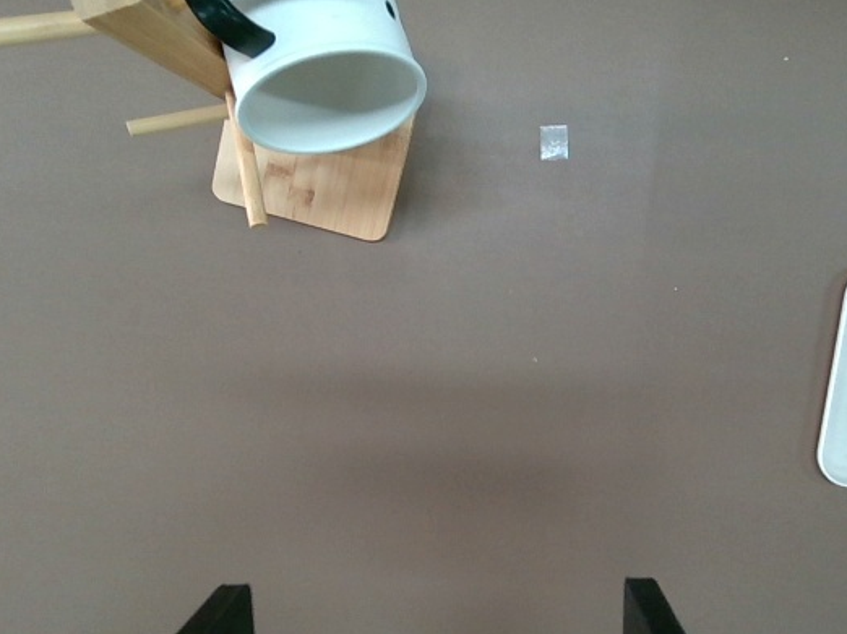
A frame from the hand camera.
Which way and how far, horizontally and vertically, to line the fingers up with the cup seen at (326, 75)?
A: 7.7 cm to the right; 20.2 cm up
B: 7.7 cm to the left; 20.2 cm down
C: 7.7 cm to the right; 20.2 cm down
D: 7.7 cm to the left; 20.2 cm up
D
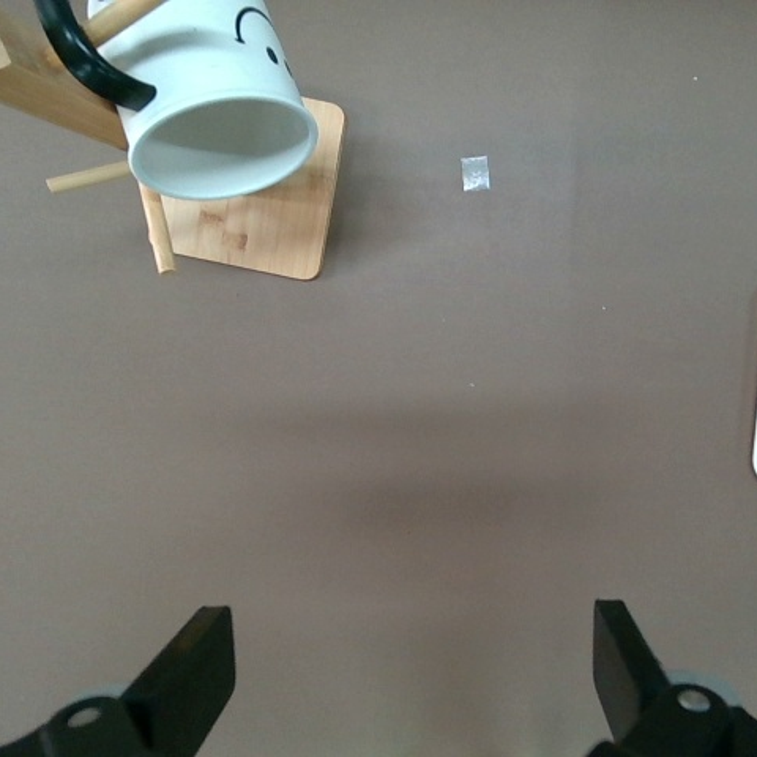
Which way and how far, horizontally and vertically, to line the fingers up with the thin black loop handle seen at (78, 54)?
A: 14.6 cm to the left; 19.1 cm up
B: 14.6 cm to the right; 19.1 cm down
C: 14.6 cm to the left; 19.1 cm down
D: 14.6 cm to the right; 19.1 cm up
A
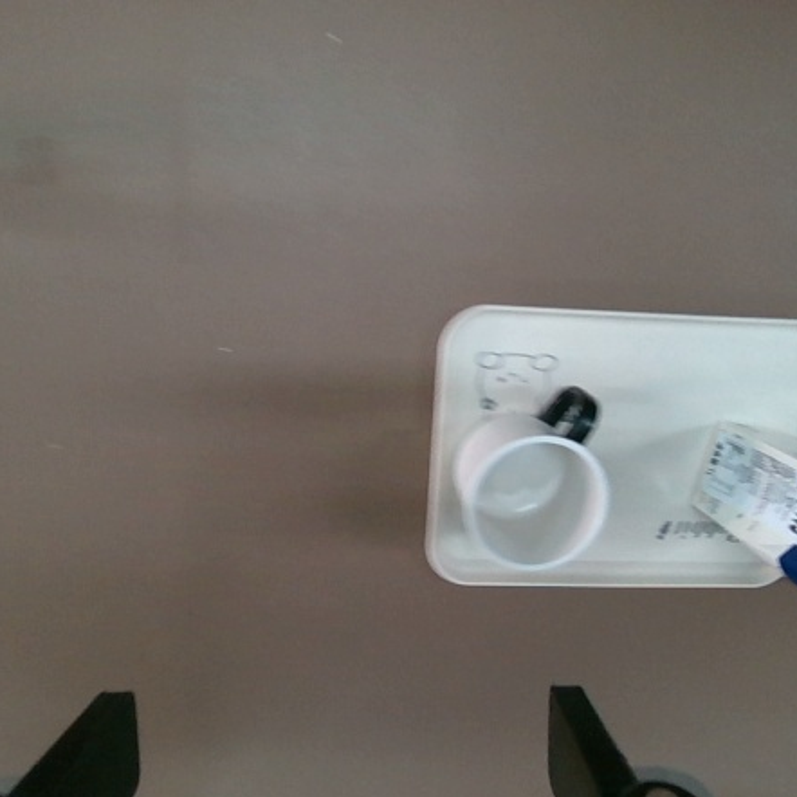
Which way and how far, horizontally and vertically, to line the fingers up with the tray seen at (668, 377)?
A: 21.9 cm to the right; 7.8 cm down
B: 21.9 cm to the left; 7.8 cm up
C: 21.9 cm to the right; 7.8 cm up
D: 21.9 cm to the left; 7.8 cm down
C
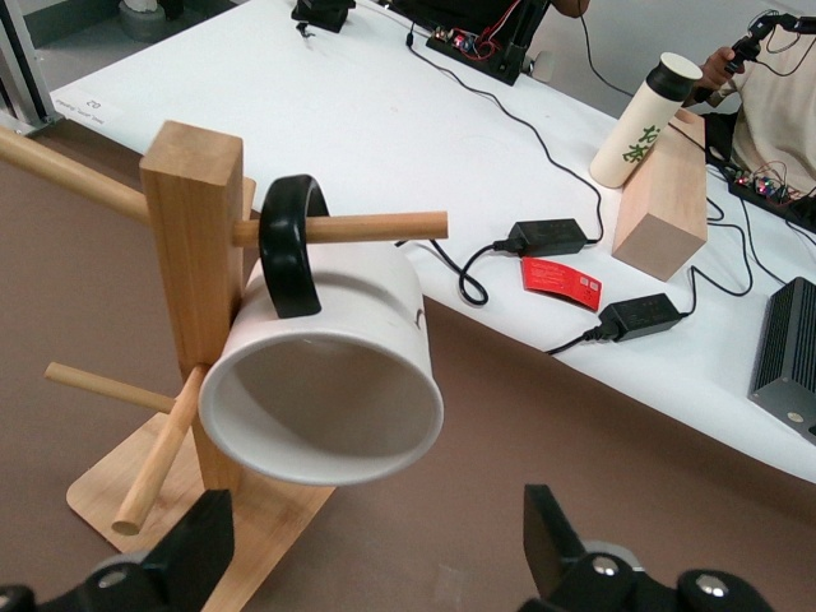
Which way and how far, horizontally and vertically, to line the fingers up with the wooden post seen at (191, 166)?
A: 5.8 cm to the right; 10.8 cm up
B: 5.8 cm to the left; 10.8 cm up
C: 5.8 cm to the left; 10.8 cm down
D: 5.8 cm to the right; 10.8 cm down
B
